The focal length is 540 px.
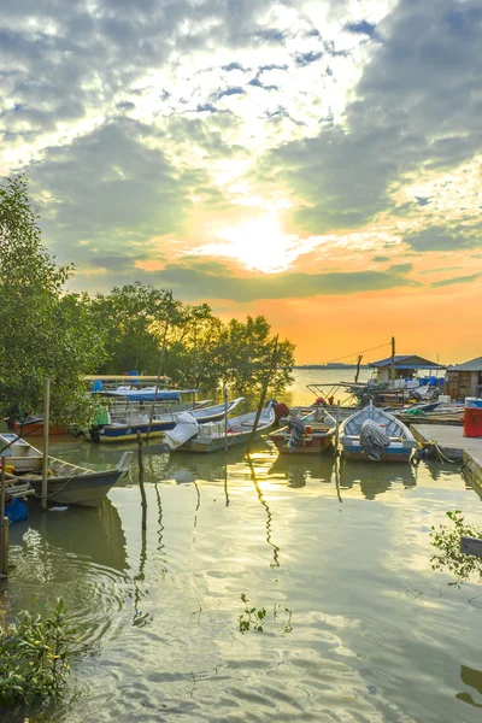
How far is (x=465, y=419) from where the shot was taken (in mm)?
26844

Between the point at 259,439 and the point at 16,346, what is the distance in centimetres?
1911

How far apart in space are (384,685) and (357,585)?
3.14 meters

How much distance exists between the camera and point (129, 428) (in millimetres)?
29516

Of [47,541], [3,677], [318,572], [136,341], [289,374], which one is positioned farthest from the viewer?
[289,374]

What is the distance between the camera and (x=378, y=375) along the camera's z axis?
66375mm

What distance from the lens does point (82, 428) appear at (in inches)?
641

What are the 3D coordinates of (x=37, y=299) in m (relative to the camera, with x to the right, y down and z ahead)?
(-5.77, -1.76, 15.27)

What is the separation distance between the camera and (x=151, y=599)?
9258 millimetres

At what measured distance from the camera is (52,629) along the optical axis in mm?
6750

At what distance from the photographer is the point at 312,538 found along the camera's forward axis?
42.0 feet

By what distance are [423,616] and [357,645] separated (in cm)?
153

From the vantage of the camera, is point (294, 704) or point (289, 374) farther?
point (289, 374)

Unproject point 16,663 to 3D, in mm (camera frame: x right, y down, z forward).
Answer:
(-2861, 3843, 6840)

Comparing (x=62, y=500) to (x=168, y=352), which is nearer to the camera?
(x=62, y=500)

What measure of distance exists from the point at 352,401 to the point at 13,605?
164ft

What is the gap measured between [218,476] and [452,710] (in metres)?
15.3

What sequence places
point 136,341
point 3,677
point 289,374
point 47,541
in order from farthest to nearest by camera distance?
point 289,374, point 136,341, point 47,541, point 3,677

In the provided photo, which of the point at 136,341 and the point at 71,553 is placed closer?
the point at 71,553

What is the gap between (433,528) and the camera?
41.7 ft

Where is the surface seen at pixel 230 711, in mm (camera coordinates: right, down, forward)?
(-118, 4035, 6191)

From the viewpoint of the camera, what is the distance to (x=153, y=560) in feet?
36.9

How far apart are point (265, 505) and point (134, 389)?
24007 millimetres
